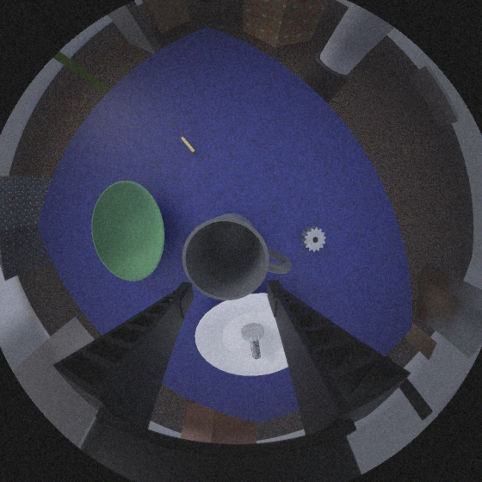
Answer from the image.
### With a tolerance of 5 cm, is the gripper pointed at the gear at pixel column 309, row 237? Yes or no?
No

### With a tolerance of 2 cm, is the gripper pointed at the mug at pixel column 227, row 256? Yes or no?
Yes

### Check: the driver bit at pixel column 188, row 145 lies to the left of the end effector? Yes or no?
Yes

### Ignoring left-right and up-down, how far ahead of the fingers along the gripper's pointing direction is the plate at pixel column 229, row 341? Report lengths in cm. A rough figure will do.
Looks like 10 cm.

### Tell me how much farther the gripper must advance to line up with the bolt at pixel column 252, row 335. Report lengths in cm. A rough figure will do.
7 cm along the approach axis.

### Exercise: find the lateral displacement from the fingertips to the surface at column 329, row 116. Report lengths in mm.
166 mm to the right or so.

